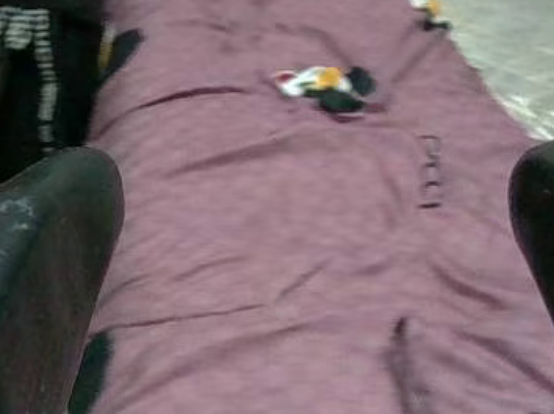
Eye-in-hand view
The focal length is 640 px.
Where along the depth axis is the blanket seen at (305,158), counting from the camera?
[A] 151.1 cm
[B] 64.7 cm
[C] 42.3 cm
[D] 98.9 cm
[B]
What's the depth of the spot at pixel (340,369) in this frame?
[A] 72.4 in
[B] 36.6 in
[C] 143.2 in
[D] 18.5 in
[D]
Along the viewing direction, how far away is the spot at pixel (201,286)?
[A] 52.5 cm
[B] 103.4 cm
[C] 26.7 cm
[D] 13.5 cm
[A]
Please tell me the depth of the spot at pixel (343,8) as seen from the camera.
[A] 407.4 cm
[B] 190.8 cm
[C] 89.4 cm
[C]
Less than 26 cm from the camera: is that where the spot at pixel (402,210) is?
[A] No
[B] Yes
[A]
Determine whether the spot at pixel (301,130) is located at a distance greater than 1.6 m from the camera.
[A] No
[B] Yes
[A]
